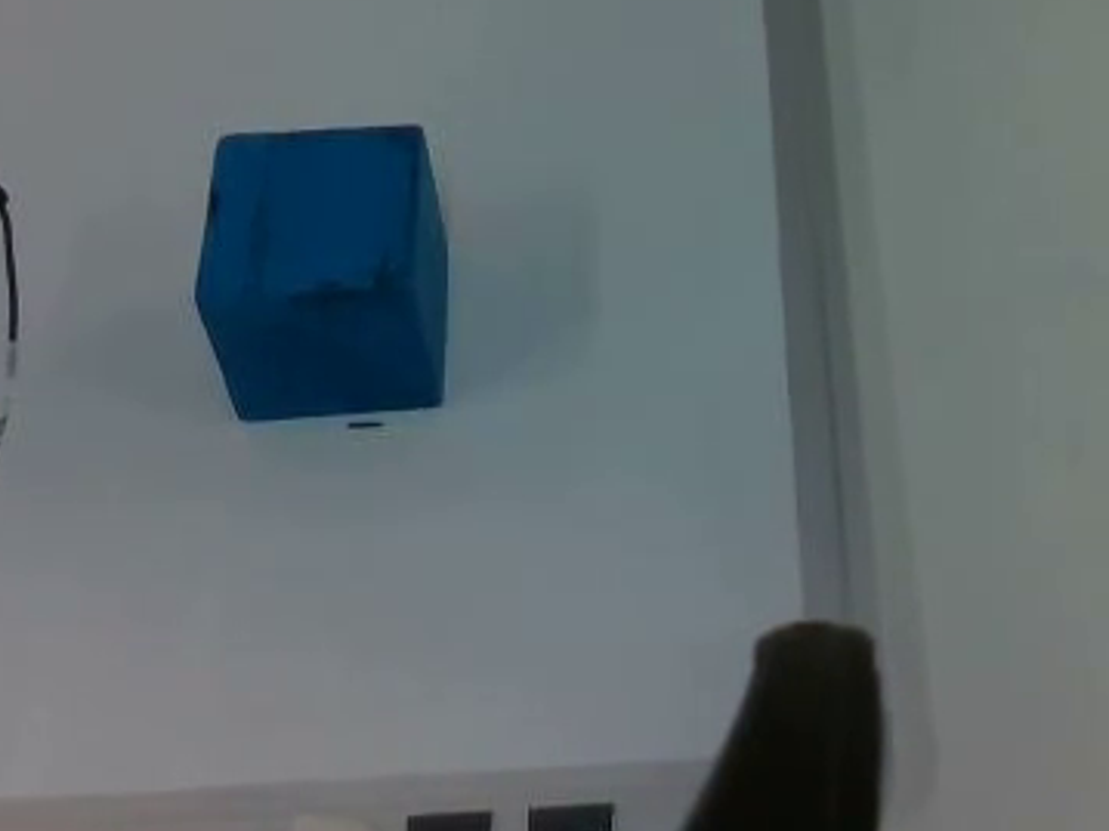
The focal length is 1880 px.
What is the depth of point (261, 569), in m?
0.428
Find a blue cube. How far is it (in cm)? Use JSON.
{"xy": [319, 291], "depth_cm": 41.5}
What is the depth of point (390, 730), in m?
0.402
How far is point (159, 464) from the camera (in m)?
0.448
